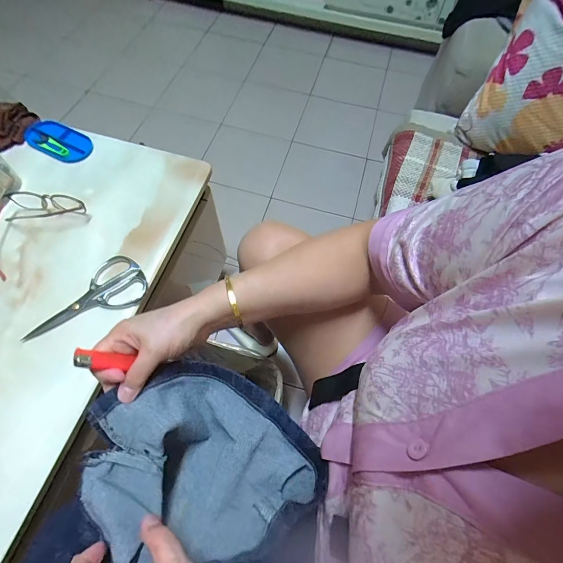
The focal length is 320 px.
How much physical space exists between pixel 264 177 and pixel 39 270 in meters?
1.178

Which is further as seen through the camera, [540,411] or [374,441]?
[374,441]

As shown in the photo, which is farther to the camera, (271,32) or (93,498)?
(271,32)

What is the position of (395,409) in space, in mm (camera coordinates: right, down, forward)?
(92, 104, 262)

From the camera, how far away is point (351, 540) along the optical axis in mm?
254

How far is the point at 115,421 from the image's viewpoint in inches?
12.62

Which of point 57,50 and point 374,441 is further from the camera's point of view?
point 57,50

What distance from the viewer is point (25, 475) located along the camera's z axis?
1.399ft

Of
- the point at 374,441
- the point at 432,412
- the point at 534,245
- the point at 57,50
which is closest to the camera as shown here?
the point at 534,245

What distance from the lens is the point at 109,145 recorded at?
0.647m

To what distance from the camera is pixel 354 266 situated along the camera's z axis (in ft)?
1.254

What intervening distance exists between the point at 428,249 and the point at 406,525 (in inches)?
8.49

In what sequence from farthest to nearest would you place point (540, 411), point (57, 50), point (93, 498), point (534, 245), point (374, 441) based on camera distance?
point (57, 50)
point (93, 498)
point (374, 441)
point (534, 245)
point (540, 411)

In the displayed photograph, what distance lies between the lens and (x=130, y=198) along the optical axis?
0.587m

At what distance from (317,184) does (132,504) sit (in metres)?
1.395

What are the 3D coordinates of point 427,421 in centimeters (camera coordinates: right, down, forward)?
(10.7, 10.2, 23.8)

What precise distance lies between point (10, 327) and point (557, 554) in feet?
2.050

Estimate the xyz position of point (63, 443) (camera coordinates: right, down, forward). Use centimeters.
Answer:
(-30.7, 22.9, 45.8)

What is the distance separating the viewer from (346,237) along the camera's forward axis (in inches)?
15.71

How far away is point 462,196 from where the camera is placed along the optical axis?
11.07 inches

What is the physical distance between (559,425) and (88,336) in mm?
544

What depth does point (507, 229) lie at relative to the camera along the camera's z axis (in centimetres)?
23.0

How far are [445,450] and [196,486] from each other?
0.891 feet
